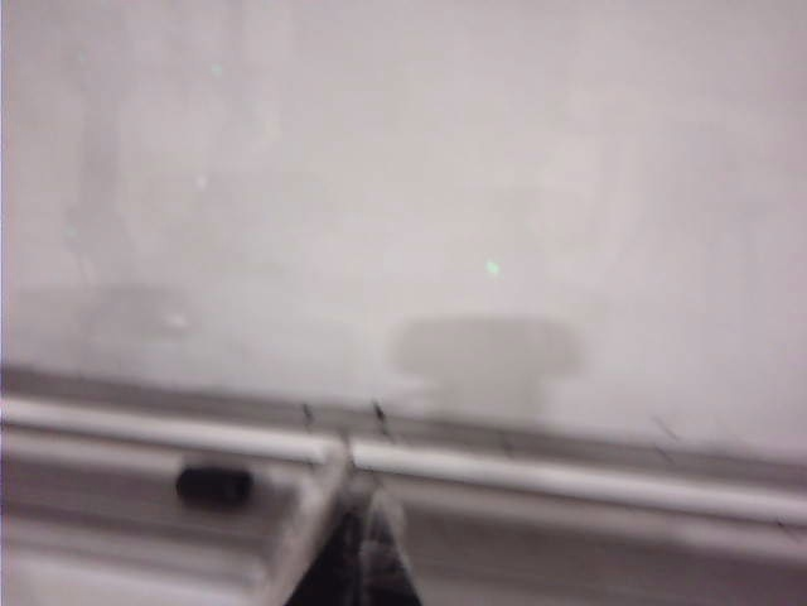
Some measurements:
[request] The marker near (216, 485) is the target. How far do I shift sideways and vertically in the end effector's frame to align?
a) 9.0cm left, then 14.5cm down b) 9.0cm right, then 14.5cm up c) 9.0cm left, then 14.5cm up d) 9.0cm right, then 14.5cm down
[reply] a
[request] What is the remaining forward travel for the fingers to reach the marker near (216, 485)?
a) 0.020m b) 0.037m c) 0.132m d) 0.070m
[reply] c
